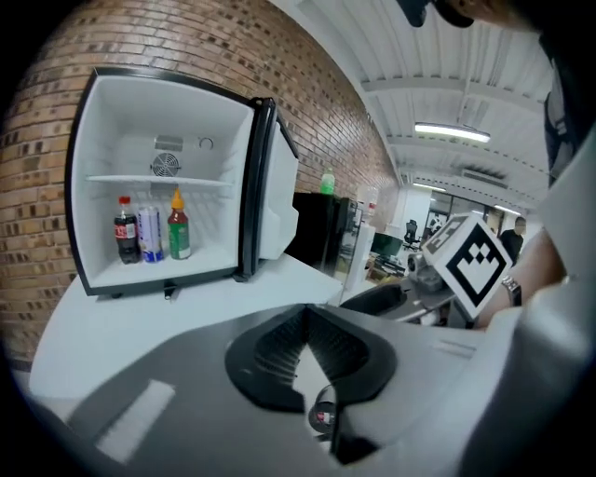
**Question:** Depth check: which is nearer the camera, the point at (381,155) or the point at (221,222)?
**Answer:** point at (221,222)

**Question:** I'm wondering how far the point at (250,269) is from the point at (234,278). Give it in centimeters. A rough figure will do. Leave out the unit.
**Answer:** 7

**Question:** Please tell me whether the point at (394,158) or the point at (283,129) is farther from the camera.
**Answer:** point at (394,158)

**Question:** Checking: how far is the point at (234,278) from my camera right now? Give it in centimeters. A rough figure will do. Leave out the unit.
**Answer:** 37

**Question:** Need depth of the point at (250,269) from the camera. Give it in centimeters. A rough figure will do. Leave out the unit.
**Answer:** 36

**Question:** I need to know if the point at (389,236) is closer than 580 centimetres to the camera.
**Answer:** yep

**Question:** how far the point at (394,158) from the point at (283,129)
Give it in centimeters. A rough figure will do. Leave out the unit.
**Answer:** 412

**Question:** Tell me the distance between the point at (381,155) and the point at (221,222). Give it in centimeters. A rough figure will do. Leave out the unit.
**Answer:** 292

